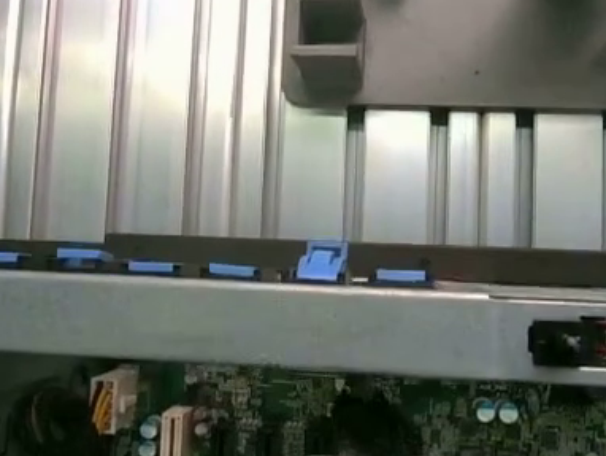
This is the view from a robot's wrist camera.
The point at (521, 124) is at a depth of 11.5 inches.
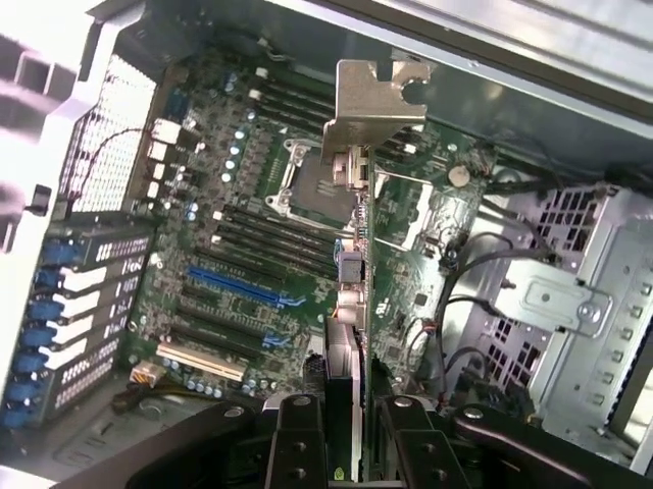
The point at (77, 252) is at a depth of 10.8 inches.
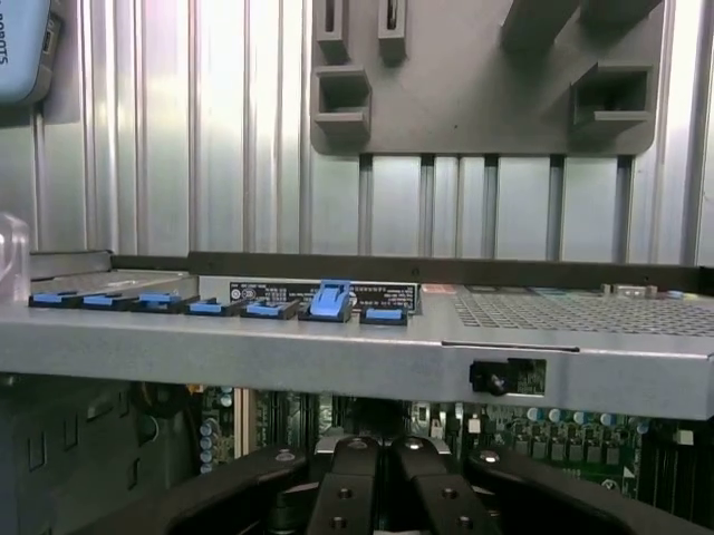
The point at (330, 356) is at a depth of 4.9 inches.
